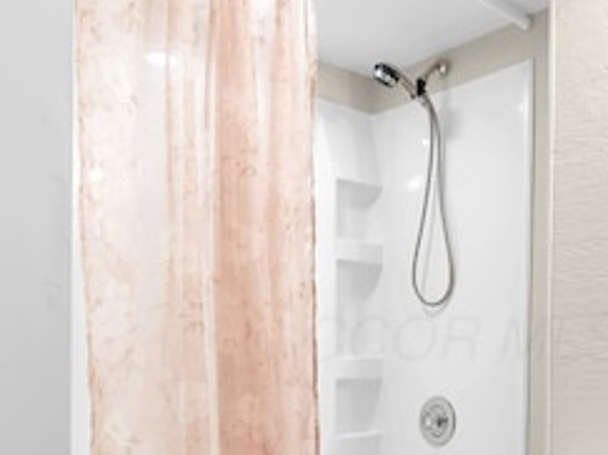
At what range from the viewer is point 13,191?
98 cm

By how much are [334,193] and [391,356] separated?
0.72 metres

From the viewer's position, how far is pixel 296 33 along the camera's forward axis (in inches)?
76.2

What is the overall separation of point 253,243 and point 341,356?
4.86 feet

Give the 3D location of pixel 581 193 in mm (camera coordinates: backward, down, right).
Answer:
(-1946, -95, 748)

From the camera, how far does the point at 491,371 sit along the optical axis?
2.64 metres

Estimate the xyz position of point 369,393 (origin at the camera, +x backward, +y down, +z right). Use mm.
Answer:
(-3148, 712, 281)

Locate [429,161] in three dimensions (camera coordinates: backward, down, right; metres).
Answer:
(-3.03, -0.26, 0.51)

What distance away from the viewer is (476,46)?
9.48 feet

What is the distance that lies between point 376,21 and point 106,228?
1.58 m

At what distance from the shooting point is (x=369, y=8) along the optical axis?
2.73m

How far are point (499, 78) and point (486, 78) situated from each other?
7 cm

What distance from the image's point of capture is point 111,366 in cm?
154

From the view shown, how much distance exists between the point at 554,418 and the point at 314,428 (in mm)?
684

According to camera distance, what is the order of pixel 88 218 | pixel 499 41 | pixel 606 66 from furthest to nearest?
pixel 499 41 → pixel 606 66 → pixel 88 218

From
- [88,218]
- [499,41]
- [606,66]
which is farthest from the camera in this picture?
[499,41]

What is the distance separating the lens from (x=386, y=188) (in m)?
3.27

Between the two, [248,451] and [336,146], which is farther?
[336,146]

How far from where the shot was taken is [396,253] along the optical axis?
10.4 ft

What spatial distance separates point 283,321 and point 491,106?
1.44 meters

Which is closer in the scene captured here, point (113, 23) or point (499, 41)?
point (113, 23)

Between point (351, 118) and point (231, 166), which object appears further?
point (351, 118)

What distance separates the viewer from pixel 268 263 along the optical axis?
1770mm
